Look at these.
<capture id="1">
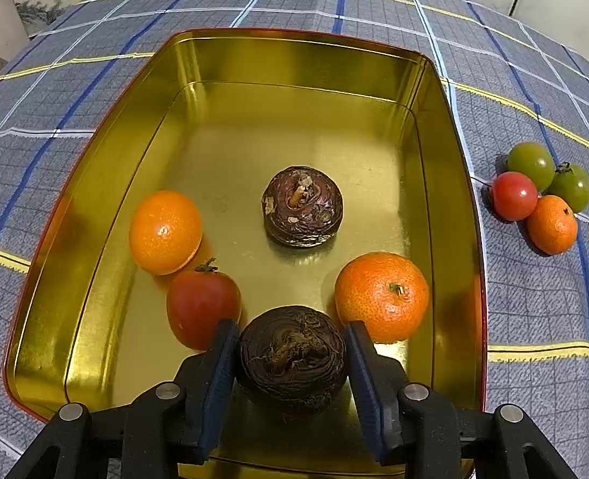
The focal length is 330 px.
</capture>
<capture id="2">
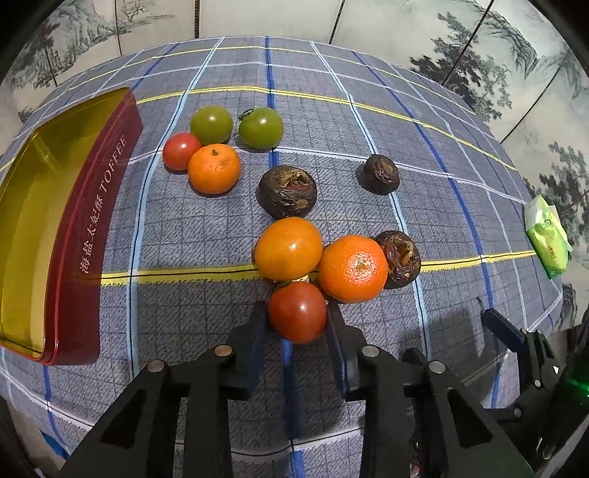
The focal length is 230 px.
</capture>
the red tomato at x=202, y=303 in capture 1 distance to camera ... 0.122 m
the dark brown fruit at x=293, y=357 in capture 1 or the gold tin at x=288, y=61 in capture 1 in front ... the dark brown fruit
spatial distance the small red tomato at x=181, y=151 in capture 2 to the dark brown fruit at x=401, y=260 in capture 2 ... 0.168 m
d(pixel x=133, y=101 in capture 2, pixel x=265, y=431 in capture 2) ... 0.281 m
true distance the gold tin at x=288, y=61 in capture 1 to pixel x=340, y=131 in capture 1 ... 0.062 m
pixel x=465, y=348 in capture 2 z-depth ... 0.138 m
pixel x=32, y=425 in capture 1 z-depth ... 0.111 m
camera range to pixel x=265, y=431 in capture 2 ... 0.097 m
